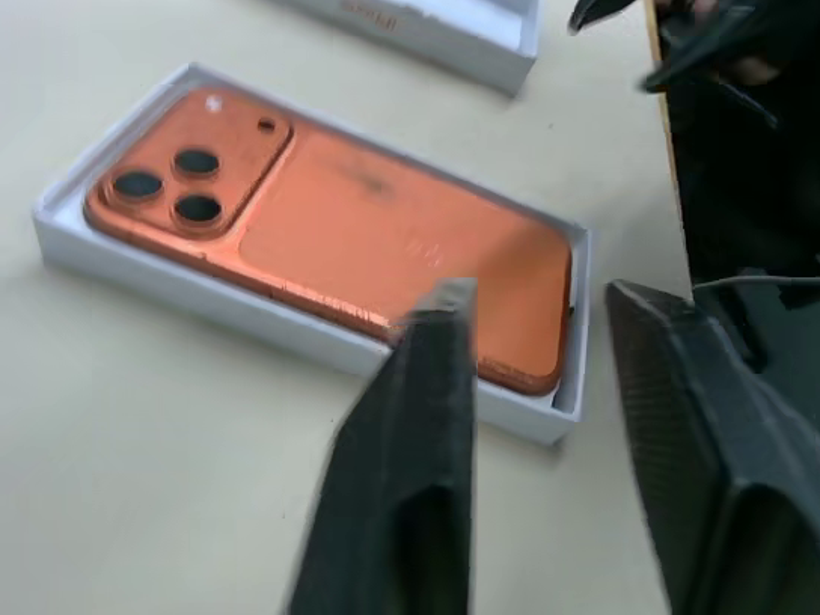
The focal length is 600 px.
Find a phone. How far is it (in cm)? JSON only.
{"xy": [261, 199], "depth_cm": 19.3}
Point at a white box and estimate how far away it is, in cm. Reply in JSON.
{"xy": [71, 244], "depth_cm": 16.2}
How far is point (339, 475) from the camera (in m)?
0.063
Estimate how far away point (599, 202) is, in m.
0.281
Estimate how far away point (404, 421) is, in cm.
6.3
